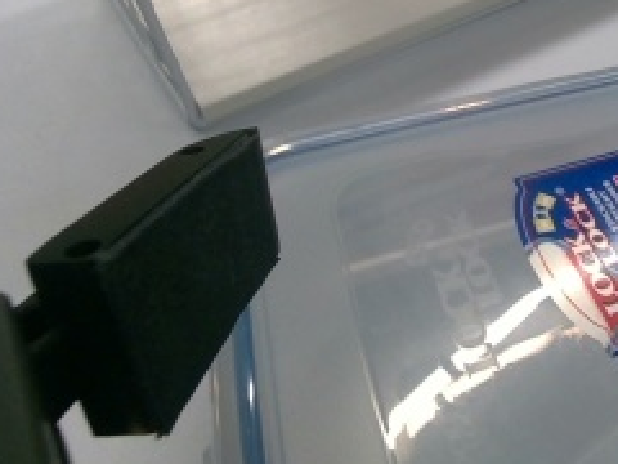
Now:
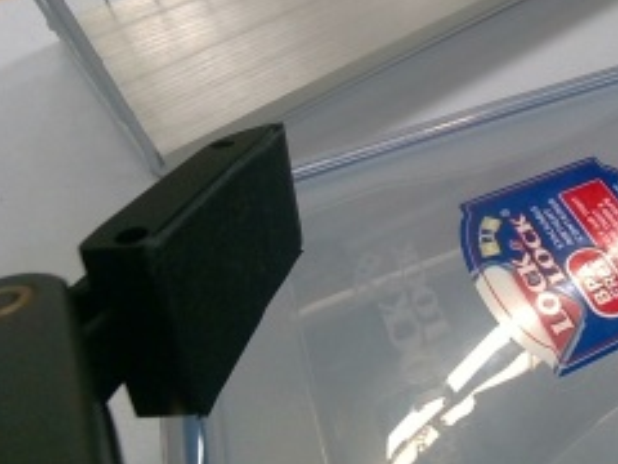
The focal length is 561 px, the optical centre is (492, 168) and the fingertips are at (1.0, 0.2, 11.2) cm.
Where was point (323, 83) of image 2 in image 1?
[365, 49]
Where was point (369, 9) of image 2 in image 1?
out of view
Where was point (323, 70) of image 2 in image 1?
[365, 36]
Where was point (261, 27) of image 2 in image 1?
out of view
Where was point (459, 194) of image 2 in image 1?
[513, 168]
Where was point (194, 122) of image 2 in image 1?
[234, 77]
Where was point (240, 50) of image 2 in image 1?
[282, 8]
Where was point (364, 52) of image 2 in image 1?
[408, 21]
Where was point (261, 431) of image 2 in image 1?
[310, 380]
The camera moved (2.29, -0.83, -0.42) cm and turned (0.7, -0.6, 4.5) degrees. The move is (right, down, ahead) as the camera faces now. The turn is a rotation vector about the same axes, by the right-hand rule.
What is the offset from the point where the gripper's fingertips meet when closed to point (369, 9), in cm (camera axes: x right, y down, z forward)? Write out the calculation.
Same point in image 1: out of view, so can't triangulate
Depth by eye: about 31.9 cm
Right of the camera = (x - centre x) * depth / focal length = (369 - 492) * 31.9 / 561 = -7.0 cm
Down from the camera = (y - centre y) * depth / focal length = (9 - 168) * 31.9 / 561 = -9.0 cm
From the fingertips = (right, down, depth) - fingertips = (-7.0, -9.0, 31.9) - (1.0, 0.2, 11.2) = (-8.0, -9.2, 20.7) cm
Is that point where the fingertips would close? no
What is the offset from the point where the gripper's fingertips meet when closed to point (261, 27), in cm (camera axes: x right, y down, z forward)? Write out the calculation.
Same point in image 1: out of view, so can't triangulate
Depth by eye: about 30.7 cm
Right of the camera = (x - centre x) * depth / focal length = (261 - 492) * 30.7 / 561 = -12.6 cm
Down from the camera = (y - centre y) * depth / focal length = (27 - 168) * 30.7 / 561 = -7.7 cm
From the fingertips = (right, down, depth) - fingertips = (-12.6, -7.7, 30.7) - (1.0, 0.2, 11.2) = (-13.6, -7.9, 19.5) cm
Is that point where the fingertips would close? no
